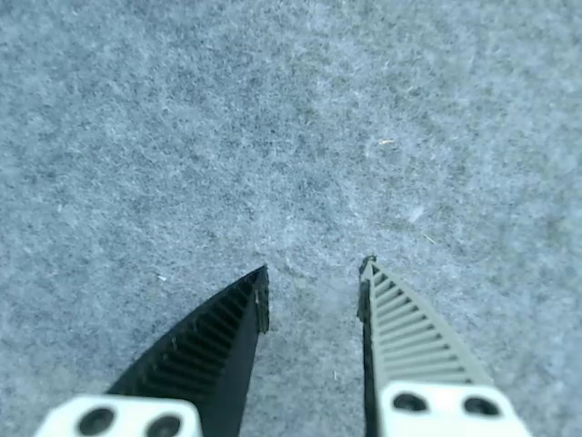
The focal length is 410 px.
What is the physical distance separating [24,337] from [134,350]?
42mm

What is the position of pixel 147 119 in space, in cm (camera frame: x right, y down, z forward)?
(-4.7, -3.3, 13.7)

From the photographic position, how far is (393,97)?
0.431 feet

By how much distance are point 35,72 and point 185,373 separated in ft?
0.371

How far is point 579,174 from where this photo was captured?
134 mm

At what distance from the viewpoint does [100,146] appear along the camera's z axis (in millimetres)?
140

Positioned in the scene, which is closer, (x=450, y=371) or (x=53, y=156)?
(x=450, y=371)

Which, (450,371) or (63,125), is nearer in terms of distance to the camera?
(450,371)

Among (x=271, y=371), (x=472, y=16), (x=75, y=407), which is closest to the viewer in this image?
(x=75, y=407)

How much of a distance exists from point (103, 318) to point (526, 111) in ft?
0.532

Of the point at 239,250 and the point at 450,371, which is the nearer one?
the point at 450,371

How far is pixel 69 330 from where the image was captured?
0.508ft

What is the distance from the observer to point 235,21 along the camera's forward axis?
0.425 ft

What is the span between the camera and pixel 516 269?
14.1cm

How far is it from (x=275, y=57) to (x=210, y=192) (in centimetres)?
4.9

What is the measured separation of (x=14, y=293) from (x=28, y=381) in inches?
1.41

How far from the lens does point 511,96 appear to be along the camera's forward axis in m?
0.130

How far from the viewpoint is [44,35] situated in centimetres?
13.3

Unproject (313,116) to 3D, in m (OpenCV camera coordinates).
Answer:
(0.007, -0.034, 0.134)

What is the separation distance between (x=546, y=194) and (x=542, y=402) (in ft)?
0.254

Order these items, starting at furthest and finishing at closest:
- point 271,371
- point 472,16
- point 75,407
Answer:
point 271,371, point 472,16, point 75,407

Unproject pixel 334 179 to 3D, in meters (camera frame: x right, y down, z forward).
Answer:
(0.015, -0.013, 0.138)

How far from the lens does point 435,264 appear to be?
0.466ft
